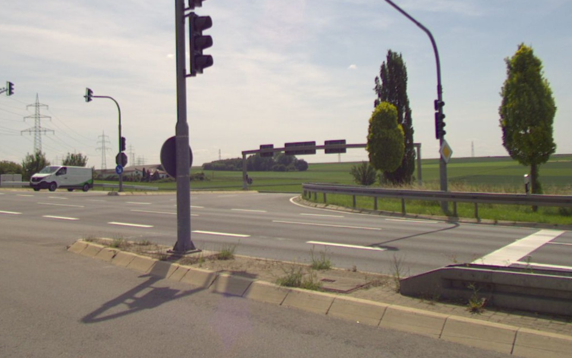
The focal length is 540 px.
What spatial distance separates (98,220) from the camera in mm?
15321

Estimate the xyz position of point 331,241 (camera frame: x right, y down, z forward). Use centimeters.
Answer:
(87, 121, 1130)

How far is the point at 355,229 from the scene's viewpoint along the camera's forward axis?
14108 mm

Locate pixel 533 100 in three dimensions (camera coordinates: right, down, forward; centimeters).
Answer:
(854, -271, 2067)

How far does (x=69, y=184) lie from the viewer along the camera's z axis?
3915 centimetres

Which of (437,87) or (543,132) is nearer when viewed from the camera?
(437,87)

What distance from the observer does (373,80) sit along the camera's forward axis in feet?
149

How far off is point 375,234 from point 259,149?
223 feet

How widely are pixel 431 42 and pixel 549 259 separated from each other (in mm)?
11108

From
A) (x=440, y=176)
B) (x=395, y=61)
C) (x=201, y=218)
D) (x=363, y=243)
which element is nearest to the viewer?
(x=363, y=243)

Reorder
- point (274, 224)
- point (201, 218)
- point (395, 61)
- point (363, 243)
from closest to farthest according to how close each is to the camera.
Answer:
point (363, 243), point (274, 224), point (201, 218), point (395, 61)

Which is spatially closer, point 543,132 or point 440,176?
point 440,176

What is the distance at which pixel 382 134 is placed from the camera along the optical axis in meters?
35.0

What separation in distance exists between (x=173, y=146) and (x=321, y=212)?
14.3m

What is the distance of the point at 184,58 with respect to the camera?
7.60 m

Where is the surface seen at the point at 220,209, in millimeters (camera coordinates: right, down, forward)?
(-2690, 1196, 22101)

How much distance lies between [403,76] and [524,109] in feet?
81.2

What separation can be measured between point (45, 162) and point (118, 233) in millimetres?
64748

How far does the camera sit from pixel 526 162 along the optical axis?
21.6m

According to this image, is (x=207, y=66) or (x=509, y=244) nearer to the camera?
(x=207, y=66)

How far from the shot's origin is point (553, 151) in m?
21.3

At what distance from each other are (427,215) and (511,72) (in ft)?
22.3

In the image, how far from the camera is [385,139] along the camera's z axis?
34923mm
